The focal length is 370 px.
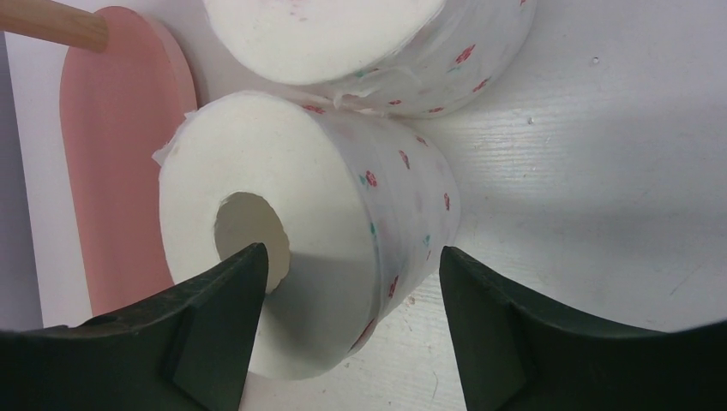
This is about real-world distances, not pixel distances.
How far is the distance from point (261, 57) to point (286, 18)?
0.016 m

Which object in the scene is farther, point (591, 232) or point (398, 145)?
point (591, 232)

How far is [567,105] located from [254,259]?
16.6cm

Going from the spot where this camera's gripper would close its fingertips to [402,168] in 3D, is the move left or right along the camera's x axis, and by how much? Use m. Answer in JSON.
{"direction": "right", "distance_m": 0.020}

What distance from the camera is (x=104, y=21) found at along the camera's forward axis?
0.304 meters

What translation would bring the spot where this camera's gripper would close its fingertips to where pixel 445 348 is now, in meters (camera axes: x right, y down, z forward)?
(0.056, 0.071, 0.081)

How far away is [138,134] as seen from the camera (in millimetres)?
304

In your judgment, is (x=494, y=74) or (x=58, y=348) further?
(x=494, y=74)

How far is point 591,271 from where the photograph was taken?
189mm

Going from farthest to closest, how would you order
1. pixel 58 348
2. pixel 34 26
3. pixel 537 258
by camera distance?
pixel 34 26 > pixel 537 258 > pixel 58 348

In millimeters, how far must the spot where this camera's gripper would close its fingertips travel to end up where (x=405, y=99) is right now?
69

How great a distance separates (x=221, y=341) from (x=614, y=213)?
0.184 m

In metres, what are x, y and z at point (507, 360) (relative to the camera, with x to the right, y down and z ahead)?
(0.033, 0.035, 0.083)

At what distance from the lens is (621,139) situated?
0.176 m

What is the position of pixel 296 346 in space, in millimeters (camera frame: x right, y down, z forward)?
(-24, 52, 137)

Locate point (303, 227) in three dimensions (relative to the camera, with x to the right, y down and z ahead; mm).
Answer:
(-19, 8, 127)

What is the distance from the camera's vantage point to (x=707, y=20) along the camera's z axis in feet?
0.515

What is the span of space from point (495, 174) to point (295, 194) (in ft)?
0.409

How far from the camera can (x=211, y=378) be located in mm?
92

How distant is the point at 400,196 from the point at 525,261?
4.05 inches

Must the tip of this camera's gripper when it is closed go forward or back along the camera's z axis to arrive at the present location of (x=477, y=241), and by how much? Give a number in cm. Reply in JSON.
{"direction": "forward", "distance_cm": 6.4}

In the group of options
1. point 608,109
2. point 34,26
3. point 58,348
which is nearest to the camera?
point 58,348

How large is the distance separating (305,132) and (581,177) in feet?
0.474

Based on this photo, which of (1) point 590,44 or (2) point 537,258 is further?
(2) point 537,258

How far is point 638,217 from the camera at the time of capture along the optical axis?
6.95 inches

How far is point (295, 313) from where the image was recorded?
135mm

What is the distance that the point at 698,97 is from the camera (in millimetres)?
161
